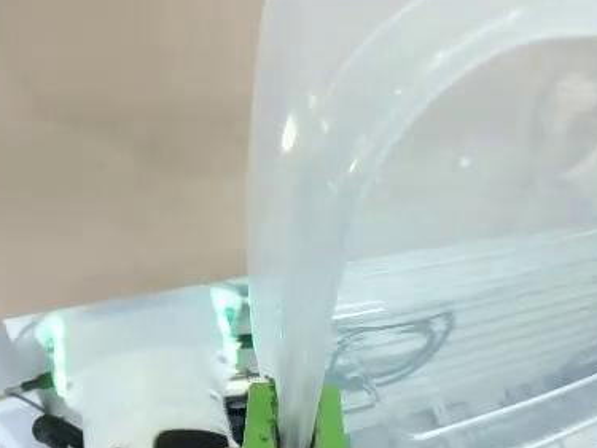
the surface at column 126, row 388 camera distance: 0.39 m.
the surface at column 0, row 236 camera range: 0.26 m.
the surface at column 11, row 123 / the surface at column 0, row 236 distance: 0.07 m.
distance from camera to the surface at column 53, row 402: 0.49 m.
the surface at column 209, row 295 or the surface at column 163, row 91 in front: The surface at column 163, row 91.
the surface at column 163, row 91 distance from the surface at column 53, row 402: 0.38 m.
